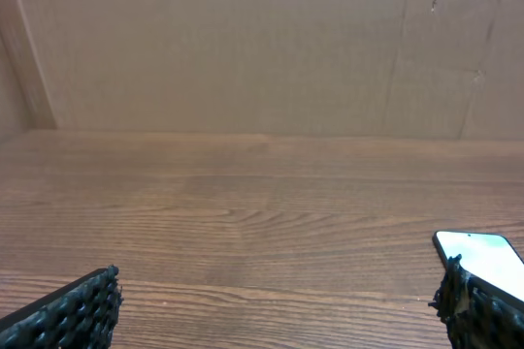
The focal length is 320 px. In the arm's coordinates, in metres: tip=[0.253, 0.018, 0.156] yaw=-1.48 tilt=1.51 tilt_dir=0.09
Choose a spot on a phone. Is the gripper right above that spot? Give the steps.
Phone: at (492, 261)
Spot straight below the gripper: below the picture
Offset right in the picture ≈ 0.227 m
Offset up in the picture ≈ 0.163 m
Picture right, in the arm's axes = (cos(yaw), sin(yaw)) = (cos(-1.48), sin(-1.48)) = (0.091, -0.996)
Picture up, in the arm's axes = (-sin(yaw), cos(yaw)) = (0.996, 0.091)
Move = offset right × picture right + offset up × picture up = 0.227 × (0.091, -0.996) + 0.163 × (0.996, 0.091) = (0.183, -0.211) m
Target = tip + move = (0.253, 0.018) + (0.183, -0.211) = (0.436, -0.193) m
Distance to move = √(0.183² + (-0.211)²) = 0.279 m
Lined up (within 0.02 m)? 0.279 ≥ 0.02, so no
